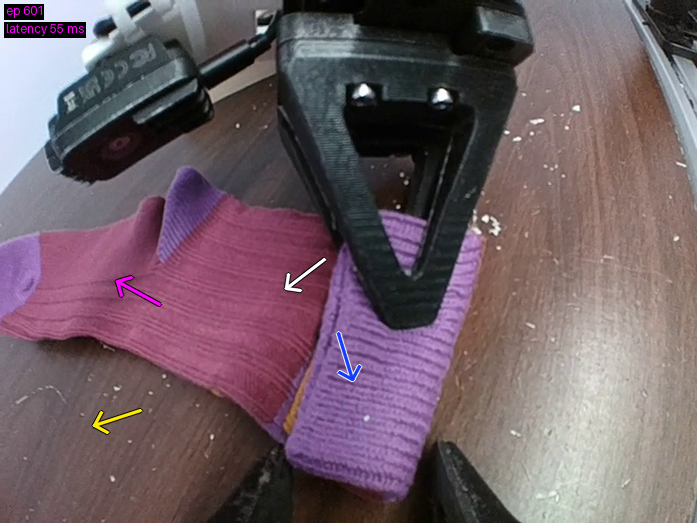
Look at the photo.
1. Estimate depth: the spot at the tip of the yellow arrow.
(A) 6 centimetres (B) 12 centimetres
B
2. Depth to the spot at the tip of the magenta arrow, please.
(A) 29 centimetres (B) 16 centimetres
B
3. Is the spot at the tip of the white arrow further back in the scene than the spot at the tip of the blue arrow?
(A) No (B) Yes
B
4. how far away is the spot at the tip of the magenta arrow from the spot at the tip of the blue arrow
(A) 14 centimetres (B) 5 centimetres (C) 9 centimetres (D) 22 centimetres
A
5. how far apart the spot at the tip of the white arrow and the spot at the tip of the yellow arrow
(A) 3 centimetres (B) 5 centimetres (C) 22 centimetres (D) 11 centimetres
D
